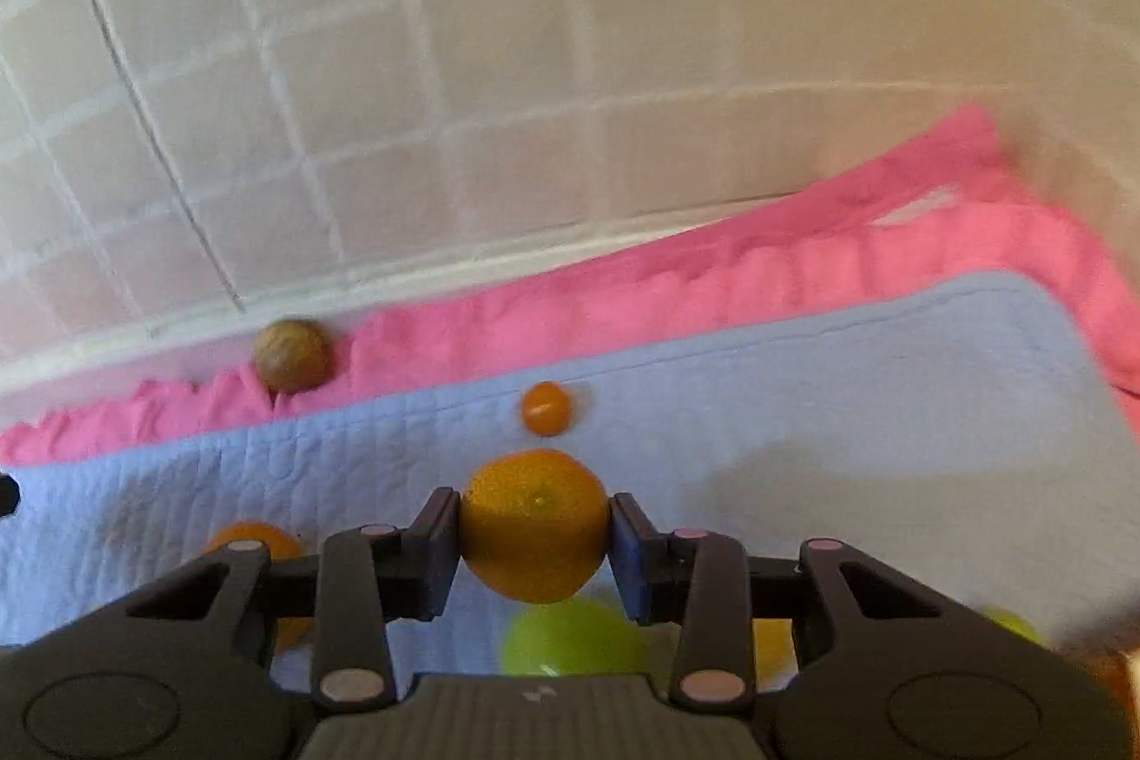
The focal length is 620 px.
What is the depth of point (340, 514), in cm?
26.2
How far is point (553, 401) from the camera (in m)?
0.271
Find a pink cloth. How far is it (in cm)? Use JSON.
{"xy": [699, 277], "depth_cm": 31.2}
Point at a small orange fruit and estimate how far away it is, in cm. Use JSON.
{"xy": [546, 409], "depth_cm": 27.0}
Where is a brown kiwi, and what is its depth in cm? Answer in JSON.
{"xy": [293, 355], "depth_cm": 30.9}
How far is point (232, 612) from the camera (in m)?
0.067
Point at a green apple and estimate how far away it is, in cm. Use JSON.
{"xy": [575, 640], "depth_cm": 18.1}
